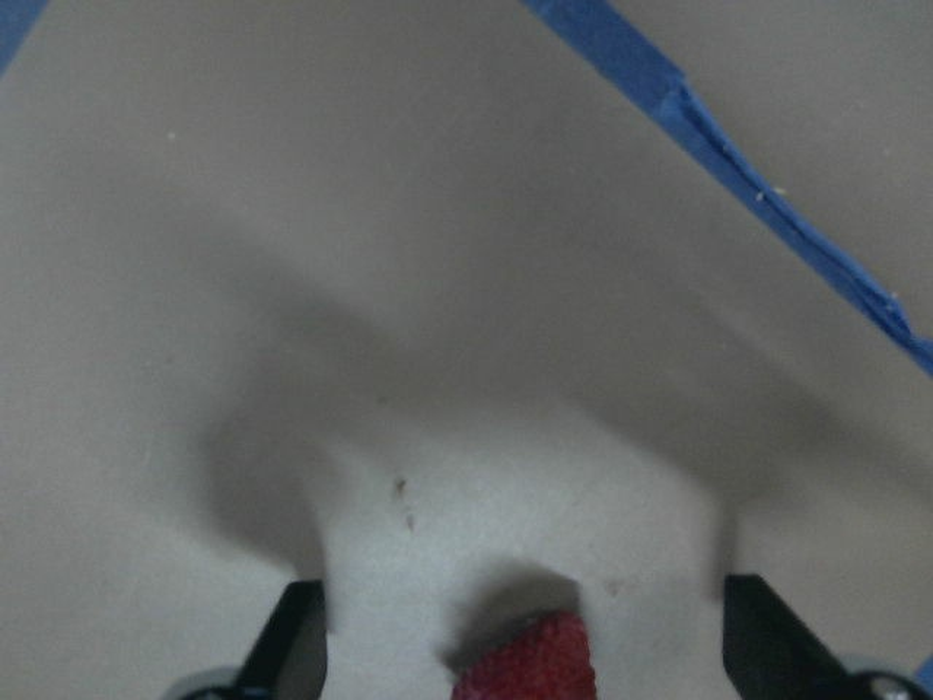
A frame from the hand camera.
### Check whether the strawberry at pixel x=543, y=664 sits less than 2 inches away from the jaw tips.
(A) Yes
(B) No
(A)

